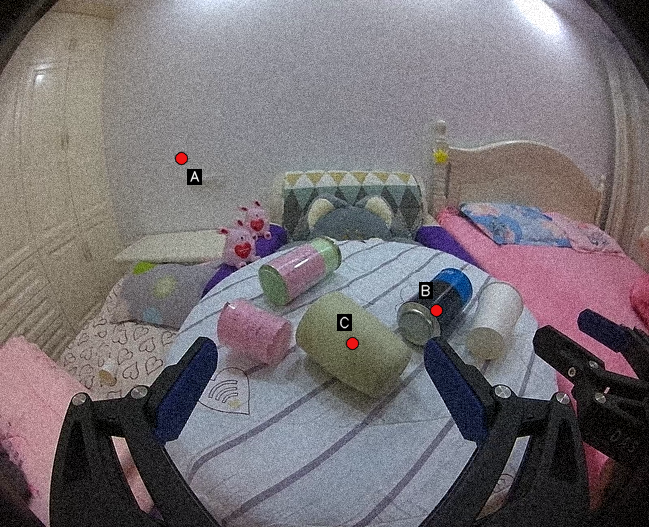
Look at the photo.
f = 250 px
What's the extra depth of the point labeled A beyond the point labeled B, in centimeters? 97.8
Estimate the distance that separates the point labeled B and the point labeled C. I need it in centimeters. 11.7
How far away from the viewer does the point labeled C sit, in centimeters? 21.9
